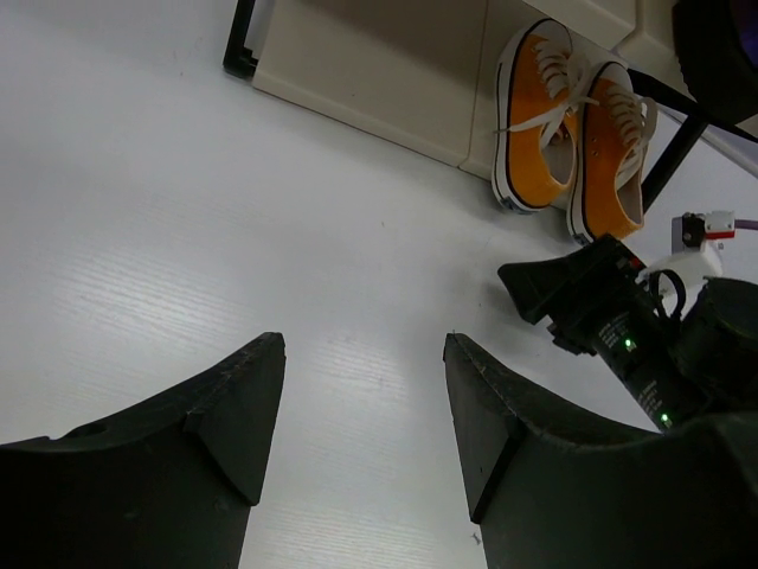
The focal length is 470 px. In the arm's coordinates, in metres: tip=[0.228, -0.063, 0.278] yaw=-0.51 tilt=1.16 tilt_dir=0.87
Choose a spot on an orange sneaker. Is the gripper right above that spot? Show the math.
Orange sneaker: pixel (540, 83)
Spot straight below the gripper: (250, 377)
Error right in the image ≈ 0.267 m
Error up in the image ≈ 0.301 m
Image right, in the arm's axes = (cos(yaw), sin(yaw)) = (cos(-0.51), sin(-0.51)) = (0.873, -0.488)
Image up, in the arm's axes = (-sin(yaw), cos(yaw)) = (0.488, 0.873)
Move = error right * image right + error up * image up = 0.267 * (0.873, -0.488) + 0.301 * (0.488, 0.873) = (0.380, 0.132) m
Target = tip + move = (0.228, -0.063) + (0.380, 0.132) = (0.608, 0.069) m
Distance to move = sqrt(0.380^2 + 0.132^2) = 0.402 m
Lined up (within 0.02 m)? 0.402 >= 0.02, so no
